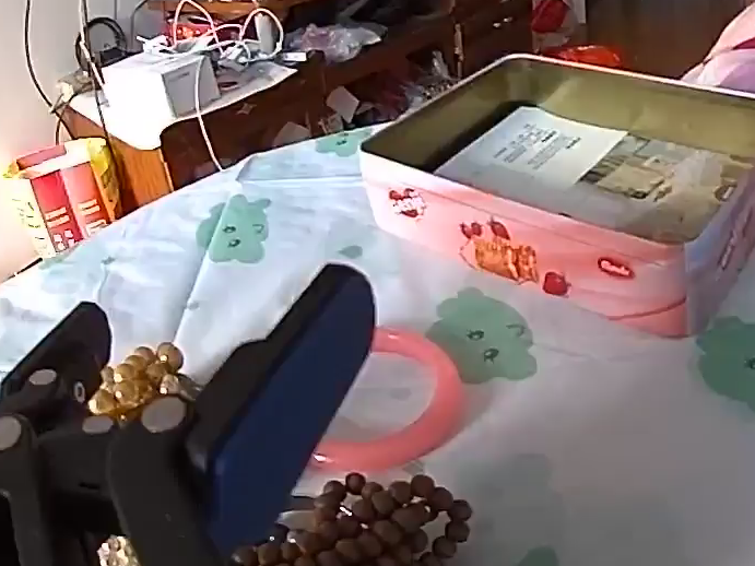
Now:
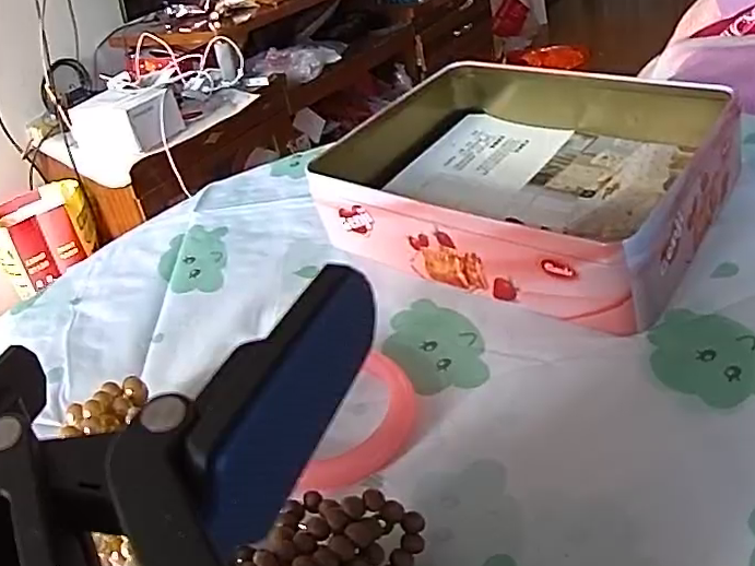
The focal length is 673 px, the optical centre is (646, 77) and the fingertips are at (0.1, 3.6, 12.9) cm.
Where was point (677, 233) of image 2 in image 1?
[733, 241]
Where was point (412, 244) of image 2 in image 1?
[464, 231]
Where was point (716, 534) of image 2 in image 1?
out of view
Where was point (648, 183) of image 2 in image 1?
[700, 189]
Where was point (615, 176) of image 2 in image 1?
[667, 180]
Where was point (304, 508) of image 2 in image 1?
[346, 489]
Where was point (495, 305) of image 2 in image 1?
[545, 299]
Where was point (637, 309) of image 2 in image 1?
[689, 313]
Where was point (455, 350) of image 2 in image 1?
[502, 341]
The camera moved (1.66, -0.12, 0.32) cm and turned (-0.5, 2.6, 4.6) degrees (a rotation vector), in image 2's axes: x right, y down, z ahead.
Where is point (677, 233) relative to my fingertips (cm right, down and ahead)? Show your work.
In image 1: (733, 241)
Lens distortion: small
With the camera's turn undone = (733, 241) rotated by (0.5, -2.6, -4.6) degrees = (715, 228)
Shift in x = 715 - 677 = 38 px
Pixels from centre = 715 - 646 = 69 px
Depth = (focal length * move right - pixels from centre * move ahead) / shift = (673 * 1.66 - 69 * 0.32) / 38 = (1117.18 - 22.08) / 38 = 1095.1 / 38 = 28.8 cm
Right of the camera = (x - centre x) * depth / focal length = (677 - 646) * 28.8 / 673 = 1.3 cm
Down from the camera = (y - centre y) * depth / focal length = (233 - 77) * 28.8 / 673 = 6.7 cm
From the fingertips = (right, down, depth) - fingertips = (1.3, 6.7, 28.8) - (0.1, 3.6, 12.9) = (1.2, 3.1, 15.9) cm
Between the fingers? no
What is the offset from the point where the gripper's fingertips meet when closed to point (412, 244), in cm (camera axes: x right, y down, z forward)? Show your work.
In image 1: (464, 231)
Lens distortion: too large to triangulate
Estimated depth ~ 29.8 cm
Right of the camera ~ -11.1 cm
Down from the camera ~ 7.9 cm
From the fingertips = (right, down, depth) - fingertips = (-11.1, 7.9, 29.8) - (0.1, 3.6, 12.9) = (-11.2, 4.3, 16.9) cm
Between the fingers? no
